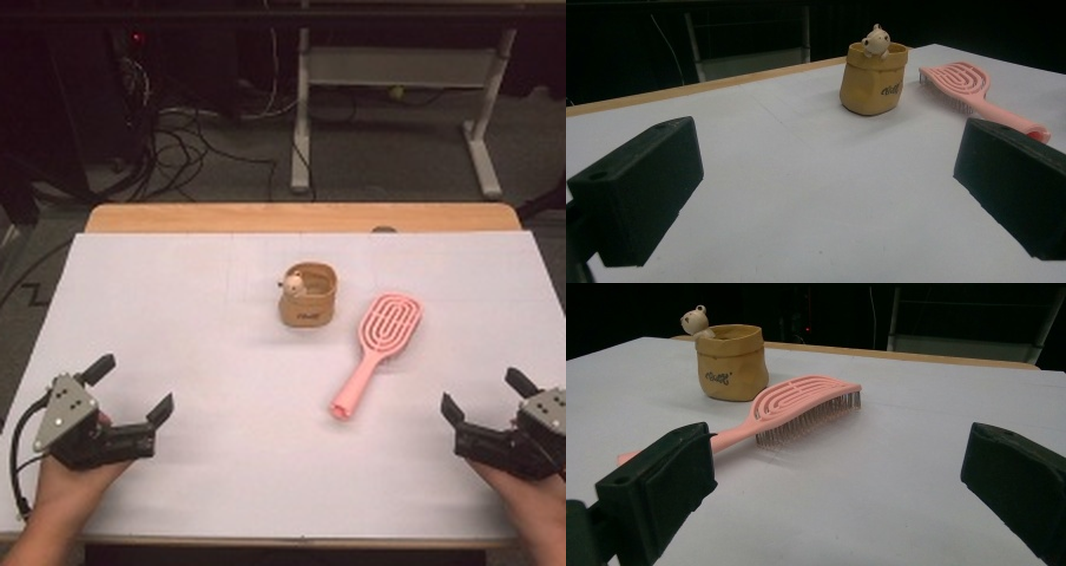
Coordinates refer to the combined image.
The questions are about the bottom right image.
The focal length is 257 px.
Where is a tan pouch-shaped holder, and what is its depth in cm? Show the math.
Pixel: (731, 361)
Opposite edges: (698, 367), (764, 360)
Size in pixels = sqrt((764 - 698)^2 + (367 - 360)^2) = 66 px
Real size: about 7.6 cm
Depth = focal length * real size / size in pixels = 257 * 7.6 / 66 = 29.6 cm
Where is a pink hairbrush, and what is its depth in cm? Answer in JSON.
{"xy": [793, 409], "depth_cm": 22.0}
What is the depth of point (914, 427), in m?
0.25
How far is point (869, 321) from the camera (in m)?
1.66
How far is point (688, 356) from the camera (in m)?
0.47
